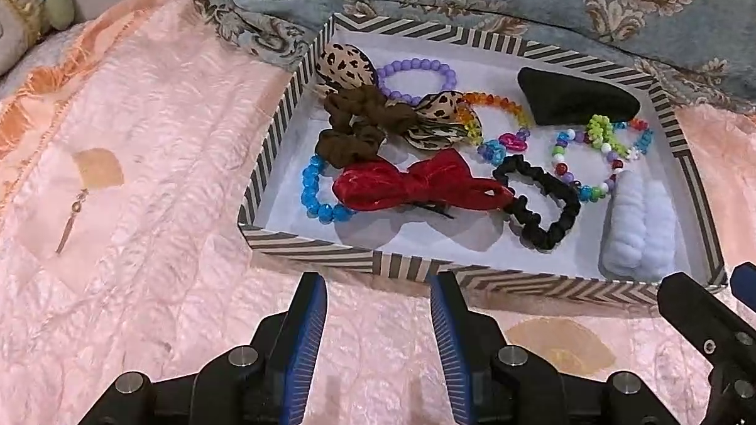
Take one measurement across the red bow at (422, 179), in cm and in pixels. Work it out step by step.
True size ≈ 9.7 cm
Edge pixels: (335, 180), (492, 179)
Size in pixels = √((492 - 335)² + (180 - 179)²) = 157 px
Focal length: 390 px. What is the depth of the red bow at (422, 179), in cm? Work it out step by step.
Depth = focal length × true size / size in pixels = 390 × 9.7 / 157 = 24.1 cm
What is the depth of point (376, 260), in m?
0.202
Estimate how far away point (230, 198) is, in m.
0.247
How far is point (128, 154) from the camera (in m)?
0.275
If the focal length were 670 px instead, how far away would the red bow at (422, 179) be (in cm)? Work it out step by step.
Depth = focal length × true size / size in pixels = 670 × 9.7 / 157 = 41.4 cm
